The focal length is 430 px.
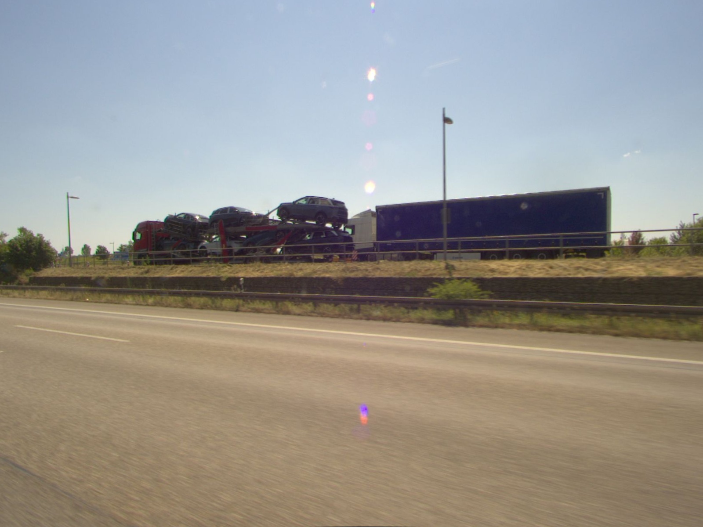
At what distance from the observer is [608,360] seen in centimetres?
773

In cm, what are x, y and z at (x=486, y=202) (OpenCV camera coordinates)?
(786, -340, 2496)

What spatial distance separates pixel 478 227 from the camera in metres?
25.2

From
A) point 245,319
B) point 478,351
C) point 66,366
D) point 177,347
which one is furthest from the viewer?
point 245,319

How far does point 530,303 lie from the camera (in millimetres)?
12105

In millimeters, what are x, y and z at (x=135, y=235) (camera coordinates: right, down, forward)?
(-17559, -2161, 35519)

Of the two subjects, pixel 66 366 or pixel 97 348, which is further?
pixel 97 348

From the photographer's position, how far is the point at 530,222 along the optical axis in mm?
23574

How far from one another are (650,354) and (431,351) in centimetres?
428

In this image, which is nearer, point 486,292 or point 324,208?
point 486,292

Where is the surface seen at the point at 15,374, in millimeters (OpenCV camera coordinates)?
(-5169, 1644, 6744)

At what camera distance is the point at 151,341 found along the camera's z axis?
32.7 ft

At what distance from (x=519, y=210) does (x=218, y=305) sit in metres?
16.6

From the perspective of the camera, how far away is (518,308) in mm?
12301

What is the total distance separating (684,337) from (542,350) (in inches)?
160

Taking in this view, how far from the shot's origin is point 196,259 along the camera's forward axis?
32071 mm

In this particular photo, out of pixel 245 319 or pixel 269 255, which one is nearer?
pixel 245 319

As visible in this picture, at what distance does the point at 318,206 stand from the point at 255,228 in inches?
195

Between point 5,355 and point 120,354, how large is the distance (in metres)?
2.02

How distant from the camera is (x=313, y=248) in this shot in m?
22.7

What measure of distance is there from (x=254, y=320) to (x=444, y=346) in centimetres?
734

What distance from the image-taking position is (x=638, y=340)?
33.2 ft

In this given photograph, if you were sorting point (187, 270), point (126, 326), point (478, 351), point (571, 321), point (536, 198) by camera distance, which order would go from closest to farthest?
1. point (478, 351)
2. point (571, 321)
3. point (126, 326)
4. point (536, 198)
5. point (187, 270)
